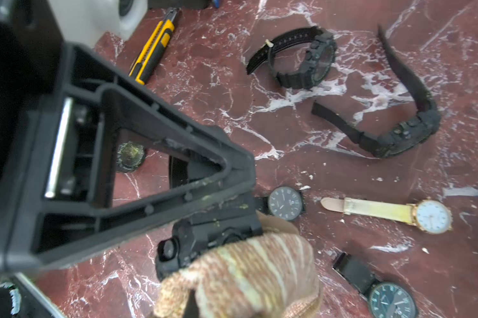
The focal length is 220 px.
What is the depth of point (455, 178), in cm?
22.2
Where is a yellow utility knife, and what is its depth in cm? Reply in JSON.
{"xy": [141, 70], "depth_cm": 36.2}
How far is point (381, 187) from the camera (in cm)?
24.0
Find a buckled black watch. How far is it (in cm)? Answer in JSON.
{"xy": [314, 68], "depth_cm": 24.8}
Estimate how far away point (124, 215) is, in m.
0.07
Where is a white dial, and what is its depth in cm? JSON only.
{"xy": [434, 218], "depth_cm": 21.3}
